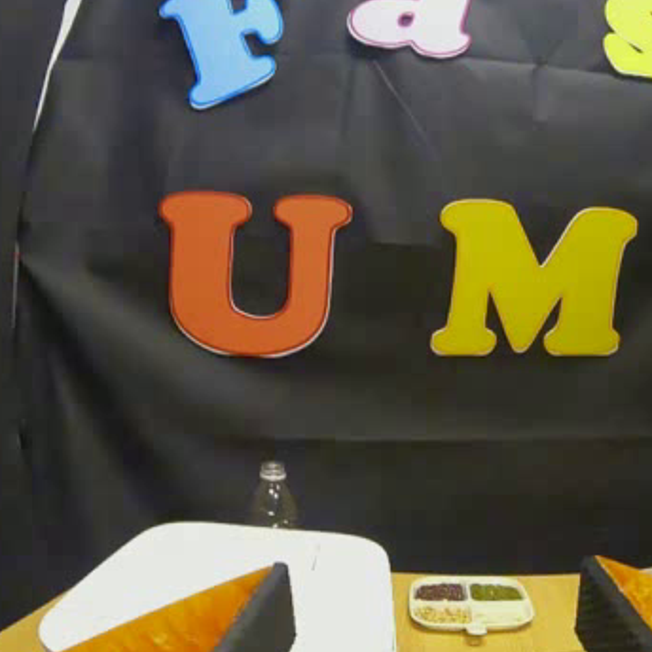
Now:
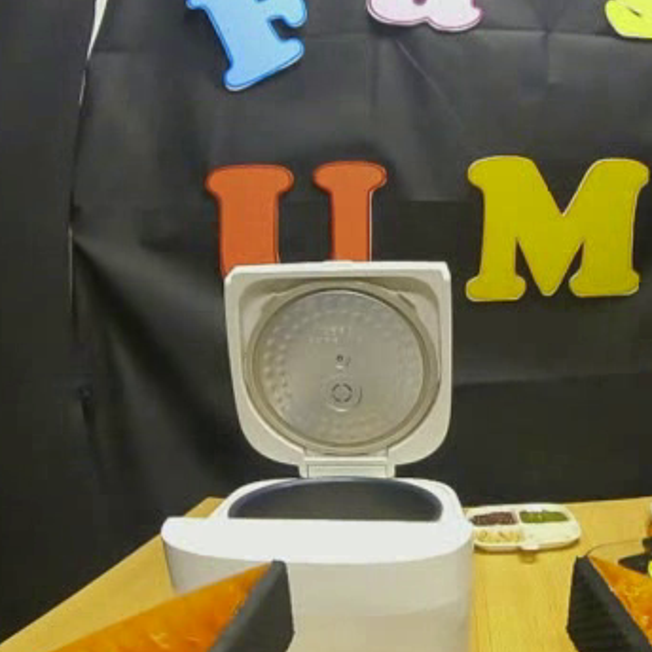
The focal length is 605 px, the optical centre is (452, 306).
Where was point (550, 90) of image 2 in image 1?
[537, 128]
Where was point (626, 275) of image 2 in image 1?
[605, 334]
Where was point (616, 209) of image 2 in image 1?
[600, 262]
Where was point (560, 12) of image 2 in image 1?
[555, 43]
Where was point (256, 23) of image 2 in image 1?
[229, 37]
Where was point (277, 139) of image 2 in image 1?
[239, 165]
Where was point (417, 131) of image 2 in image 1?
[390, 166]
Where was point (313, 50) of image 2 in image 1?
[286, 70]
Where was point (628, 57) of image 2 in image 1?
[624, 97]
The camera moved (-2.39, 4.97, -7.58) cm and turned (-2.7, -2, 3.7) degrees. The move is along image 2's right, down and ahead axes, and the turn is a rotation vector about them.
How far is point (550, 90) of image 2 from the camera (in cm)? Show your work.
Same point in image 1: (537, 128)
Lens distortion: too large to triangulate
Depth by eye ≈ 100.5 cm
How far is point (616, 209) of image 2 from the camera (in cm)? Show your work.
Same point in image 1: (600, 262)
Lens distortion: too large to triangulate
Depth by eye ≈ 102.4 cm
